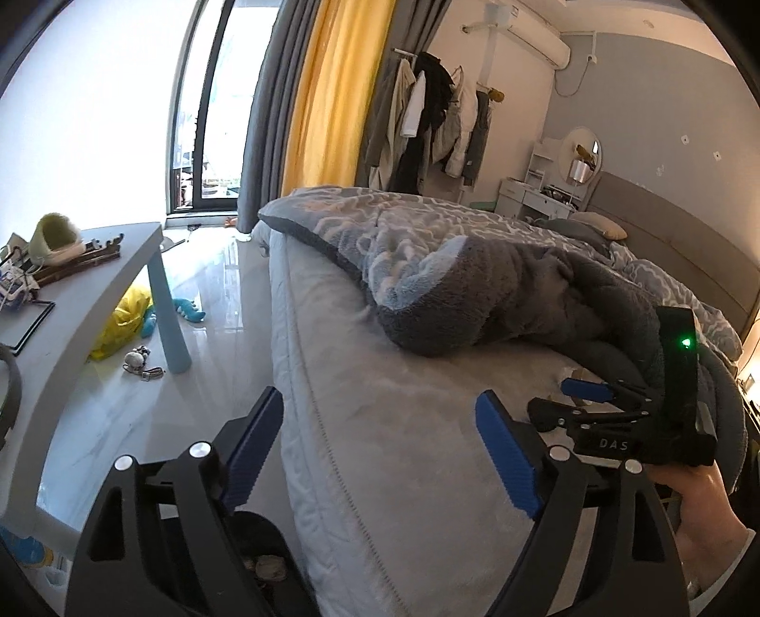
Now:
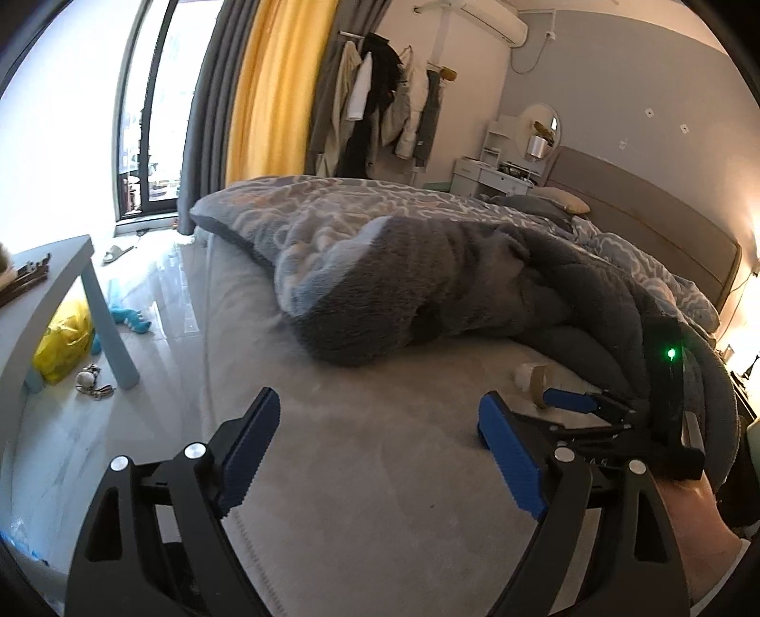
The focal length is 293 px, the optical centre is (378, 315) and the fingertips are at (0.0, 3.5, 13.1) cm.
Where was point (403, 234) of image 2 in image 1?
[480, 251]
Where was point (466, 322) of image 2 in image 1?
[523, 327]
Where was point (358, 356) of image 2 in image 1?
[443, 346]
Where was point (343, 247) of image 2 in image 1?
[436, 257]
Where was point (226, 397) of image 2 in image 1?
[324, 375]
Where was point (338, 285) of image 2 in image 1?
[436, 286]
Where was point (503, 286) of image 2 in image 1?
[552, 301]
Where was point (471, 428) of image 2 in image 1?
[524, 413]
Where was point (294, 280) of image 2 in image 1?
[390, 281]
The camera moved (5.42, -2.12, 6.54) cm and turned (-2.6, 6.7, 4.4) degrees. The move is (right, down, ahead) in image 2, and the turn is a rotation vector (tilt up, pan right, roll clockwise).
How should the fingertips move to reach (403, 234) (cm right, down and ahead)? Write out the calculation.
Same point in image 1: (480, 251)
Lens distortion: too large to triangulate
Depth ~ 27.9 cm
Right of the camera ~ 2.4 cm
Down from the camera ~ -7.9 cm
From the fingertips = (right, down, depth) - fingertips = (2.4, -7.9, 27.9) - (0.0, 3.5, 13.1) = (2.4, -11.4, 14.8) cm
Between the fingers? no
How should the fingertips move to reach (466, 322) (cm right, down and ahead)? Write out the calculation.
Same point in image 1: (523, 327)
Lens distortion: small
Corrected for the turn = (523, 327) rotated by (2.6, -6.7, -4.4) degrees = (482, 304)
Shift in y = 304 - 322 = -18 px
Pixels from centre = 304 - 315 = -11 px
Depth = (focal length * move down - pixels from centre * move ahead) / shift = (293 * (-2.12) - (-11) * 6.54) / (-18) = (-621.16 - (-71.94)) / (-18) = -549.22 / (-18) = 30.5 cm
Right of the camera ~ 9.5 cm
Down from the camera ~ 0.8 cm
From the fingertips = (right, down, depth) - fingertips = (9.5, 0.8, 30.5) - (0.0, 3.5, 13.1) = (9.5, -2.7, 17.4) cm
Between the fingers? no
